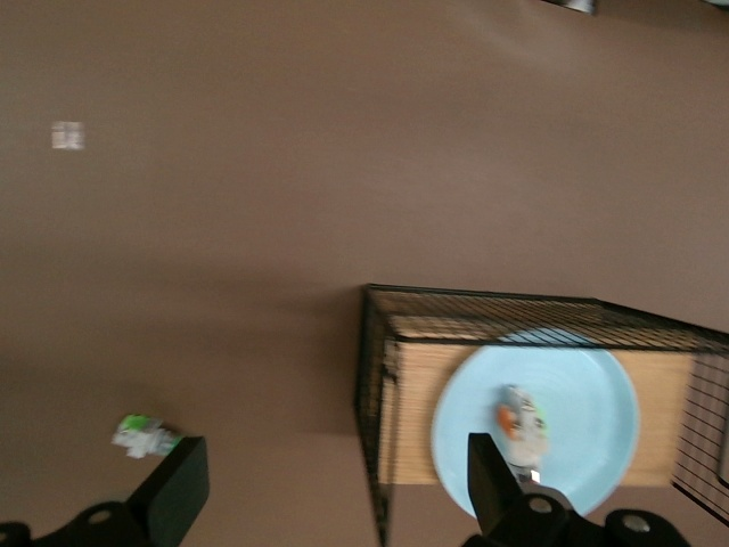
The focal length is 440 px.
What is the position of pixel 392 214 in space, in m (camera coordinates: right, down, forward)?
(0.029, -0.075, 0.524)

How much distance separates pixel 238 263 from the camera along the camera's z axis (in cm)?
51.3

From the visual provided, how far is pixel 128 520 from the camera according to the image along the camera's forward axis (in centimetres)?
10.2

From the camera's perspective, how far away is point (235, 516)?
553 mm

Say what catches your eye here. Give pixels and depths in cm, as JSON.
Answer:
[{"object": "green-capped switch", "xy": [142, 433], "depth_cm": 49.3}]

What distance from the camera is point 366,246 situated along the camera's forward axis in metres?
0.525

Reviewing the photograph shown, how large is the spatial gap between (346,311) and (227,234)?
166 mm

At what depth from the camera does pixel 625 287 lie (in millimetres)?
566

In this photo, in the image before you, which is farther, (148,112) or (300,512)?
(300,512)

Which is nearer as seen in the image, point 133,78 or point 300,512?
point 133,78

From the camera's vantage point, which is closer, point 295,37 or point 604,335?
point 604,335

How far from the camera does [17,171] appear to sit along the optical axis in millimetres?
476

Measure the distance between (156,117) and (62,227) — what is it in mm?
162

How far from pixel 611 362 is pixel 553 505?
334 mm

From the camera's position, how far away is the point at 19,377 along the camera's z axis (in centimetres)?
50.5

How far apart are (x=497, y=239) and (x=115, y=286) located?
45.3 centimetres

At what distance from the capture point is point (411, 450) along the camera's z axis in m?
0.389

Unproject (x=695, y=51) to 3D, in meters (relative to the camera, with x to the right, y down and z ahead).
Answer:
(0.399, -0.276, 0.534)
